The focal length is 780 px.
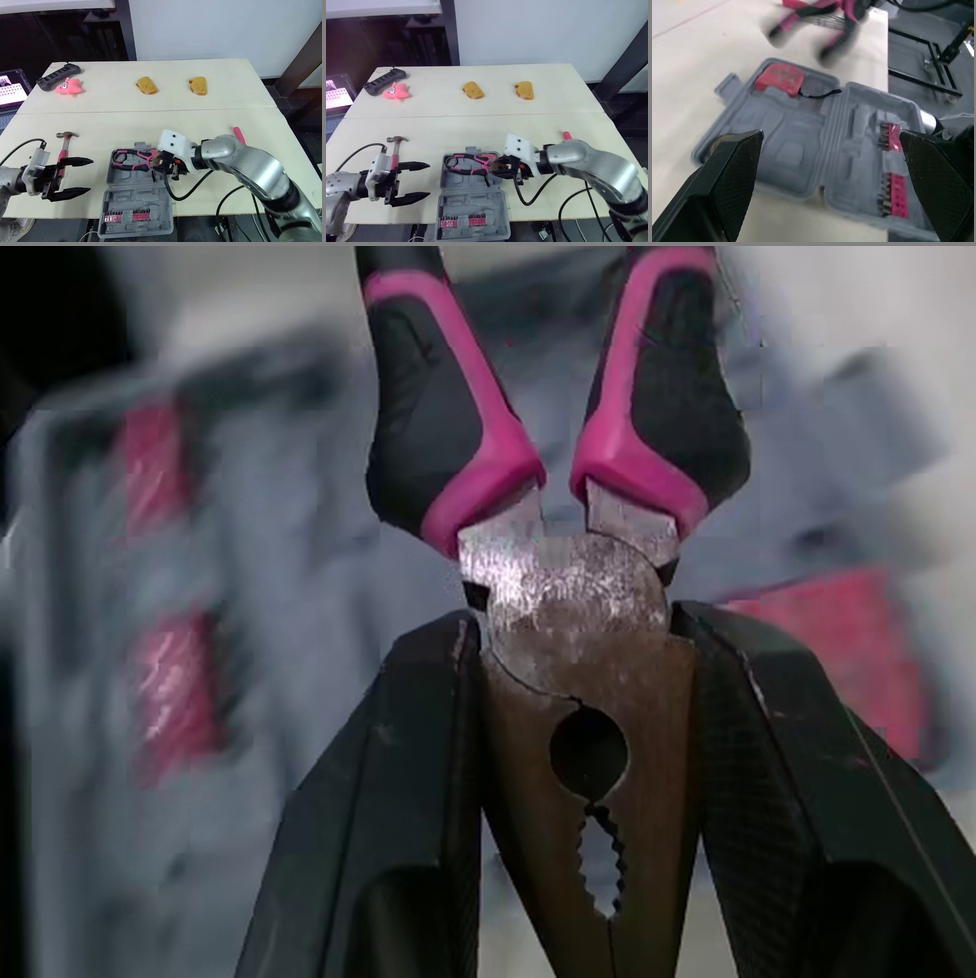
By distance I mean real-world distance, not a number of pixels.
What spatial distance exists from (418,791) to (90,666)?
20.9 centimetres

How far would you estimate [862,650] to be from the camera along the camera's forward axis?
0.198 metres

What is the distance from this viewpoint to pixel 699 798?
3.23 inches

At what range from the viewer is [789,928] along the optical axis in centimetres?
6.2

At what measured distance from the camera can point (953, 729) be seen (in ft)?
0.664

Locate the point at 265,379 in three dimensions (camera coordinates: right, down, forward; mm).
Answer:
(-75, -79, 259)

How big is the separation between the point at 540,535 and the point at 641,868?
38 mm

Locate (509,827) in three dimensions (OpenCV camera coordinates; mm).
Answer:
(2, 23, 83)

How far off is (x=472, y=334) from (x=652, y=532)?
0.116 feet

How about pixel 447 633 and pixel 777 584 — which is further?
pixel 777 584

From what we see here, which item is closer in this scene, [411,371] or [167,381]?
[411,371]

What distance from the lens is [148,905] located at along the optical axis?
8.35 inches

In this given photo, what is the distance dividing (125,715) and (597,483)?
7.23 inches

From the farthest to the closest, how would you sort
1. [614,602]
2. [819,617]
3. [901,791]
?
1. [819,617]
2. [614,602]
3. [901,791]

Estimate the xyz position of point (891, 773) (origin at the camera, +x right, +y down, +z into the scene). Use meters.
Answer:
(0.033, 0.013, 0.063)

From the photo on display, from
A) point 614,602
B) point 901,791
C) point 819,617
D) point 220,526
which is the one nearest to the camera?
point 901,791

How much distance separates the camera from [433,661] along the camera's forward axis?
7.9cm

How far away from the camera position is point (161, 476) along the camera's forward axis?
25.6 cm

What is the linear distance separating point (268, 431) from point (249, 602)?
0.204 ft

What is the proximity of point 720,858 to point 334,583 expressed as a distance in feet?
0.573

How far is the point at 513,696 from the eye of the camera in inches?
3.30

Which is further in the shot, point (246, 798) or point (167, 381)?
point (167, 381)

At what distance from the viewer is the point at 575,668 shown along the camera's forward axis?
0.084 metres
